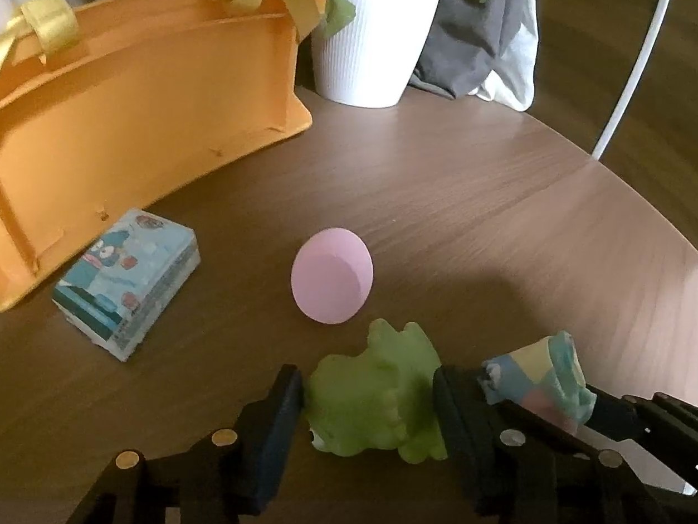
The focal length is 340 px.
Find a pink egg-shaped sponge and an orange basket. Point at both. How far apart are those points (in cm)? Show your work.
Pink egg-shaped sponge: pixel (332, 271), depth ≈ 14.4 cm
Orange basket: pixel (175, 82), depth ≈ 15.2 cm
Offset across the image ≈ 15.0 cm
Depth offset = 15.2 - 14.4 = 0.8 cm
Distance = √(offset across the image² + depth offset²) = √(15.0² + 0.8²) = 15.0 cm
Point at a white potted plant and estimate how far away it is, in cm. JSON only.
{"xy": [370, 39], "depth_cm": 27.5}
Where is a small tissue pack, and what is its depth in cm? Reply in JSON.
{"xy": [119, 286], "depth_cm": 12.3}
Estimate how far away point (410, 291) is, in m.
0.185
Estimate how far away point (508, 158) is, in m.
0.329
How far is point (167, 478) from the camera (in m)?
0.064
